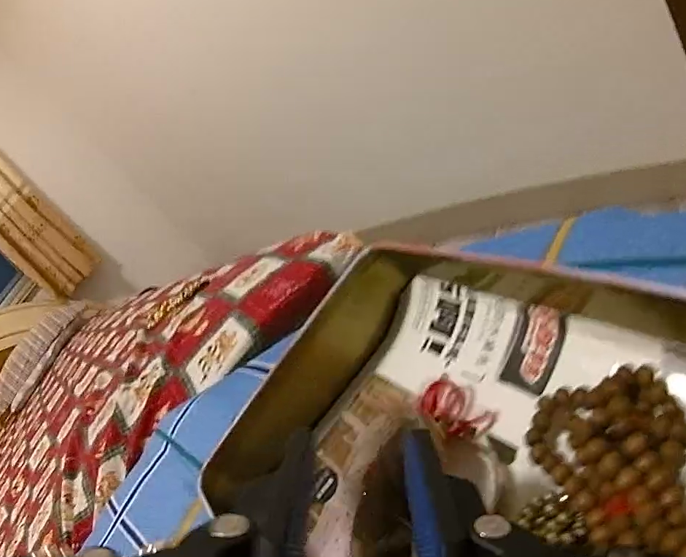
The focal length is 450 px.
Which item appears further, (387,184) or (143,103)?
(143,103)

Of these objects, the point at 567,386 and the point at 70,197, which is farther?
the point at 70,197

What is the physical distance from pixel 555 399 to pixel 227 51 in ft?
4.93

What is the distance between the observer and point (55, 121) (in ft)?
6.42

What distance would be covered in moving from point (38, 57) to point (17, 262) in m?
1.05

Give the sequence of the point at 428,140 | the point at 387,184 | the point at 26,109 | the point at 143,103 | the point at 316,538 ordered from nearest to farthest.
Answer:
the point at 316,538 → the point at 428,140 → the point at 387,184 → the point at 143,103 → the point at 26,109

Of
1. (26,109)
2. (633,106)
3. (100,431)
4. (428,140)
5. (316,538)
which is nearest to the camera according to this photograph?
(316,538)

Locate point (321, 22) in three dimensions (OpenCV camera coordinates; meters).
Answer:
(-0.064, -0.736, 1.125)

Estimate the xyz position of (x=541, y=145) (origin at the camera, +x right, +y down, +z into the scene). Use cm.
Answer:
(54.3, -38.2, 111.6)

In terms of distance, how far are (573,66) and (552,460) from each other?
109.7 cm

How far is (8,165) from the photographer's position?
5.832ft

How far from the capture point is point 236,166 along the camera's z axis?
1.74m

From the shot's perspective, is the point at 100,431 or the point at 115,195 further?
the point at 115,195

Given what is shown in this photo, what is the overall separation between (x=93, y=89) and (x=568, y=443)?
222.4cm

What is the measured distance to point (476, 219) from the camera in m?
1.41

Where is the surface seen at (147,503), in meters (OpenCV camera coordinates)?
(-0.144, 0.159, 0.272)

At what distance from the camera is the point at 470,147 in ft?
4.05

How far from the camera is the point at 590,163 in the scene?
1072 millimetres

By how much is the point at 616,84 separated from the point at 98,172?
2.34 metres

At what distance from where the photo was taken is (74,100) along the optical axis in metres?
1.83

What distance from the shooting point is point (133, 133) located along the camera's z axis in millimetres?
1846

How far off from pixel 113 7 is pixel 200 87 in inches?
20.61

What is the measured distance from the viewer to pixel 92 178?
2.10 meters
